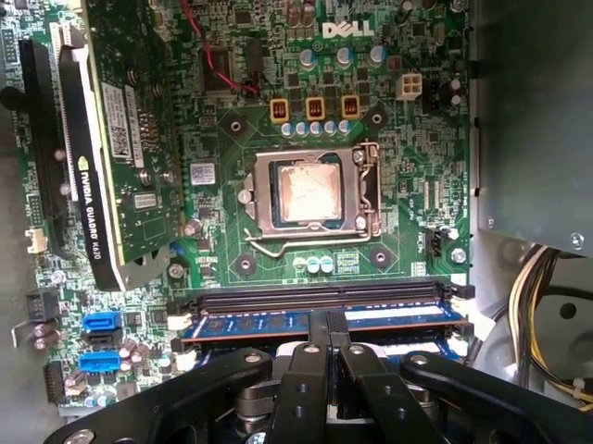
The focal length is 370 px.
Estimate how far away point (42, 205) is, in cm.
19.1
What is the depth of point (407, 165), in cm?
19.7
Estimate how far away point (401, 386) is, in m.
0.094
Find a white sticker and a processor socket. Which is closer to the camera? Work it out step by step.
White sticker: at (114, 104), depth: about 13.2 cm
Processor socket: at (301, 193), depth: about 19.5 cm
Comparison: 13.2 < 19.5
Closer to the camera: white sticker
